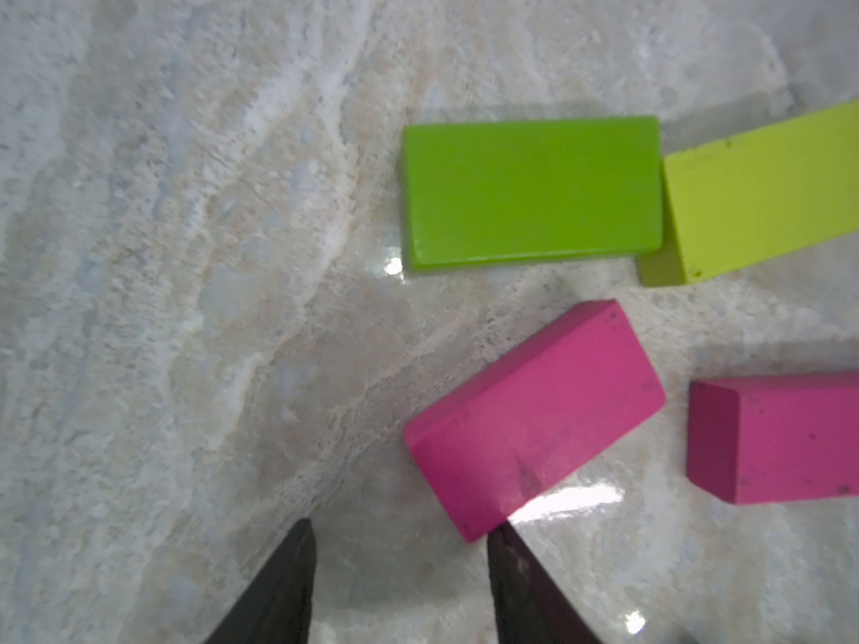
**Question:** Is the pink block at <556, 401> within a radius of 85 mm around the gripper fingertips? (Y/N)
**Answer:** Y

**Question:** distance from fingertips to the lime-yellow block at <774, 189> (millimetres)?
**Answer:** 122 mm, roughly.

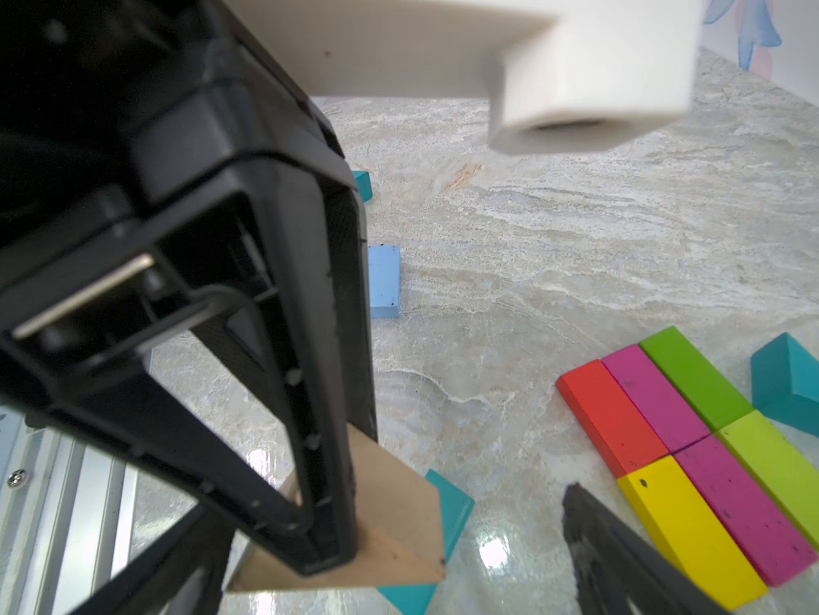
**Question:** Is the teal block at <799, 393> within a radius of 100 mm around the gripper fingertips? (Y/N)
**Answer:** N

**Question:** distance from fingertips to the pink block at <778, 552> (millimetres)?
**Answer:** 206 mm, roughly.

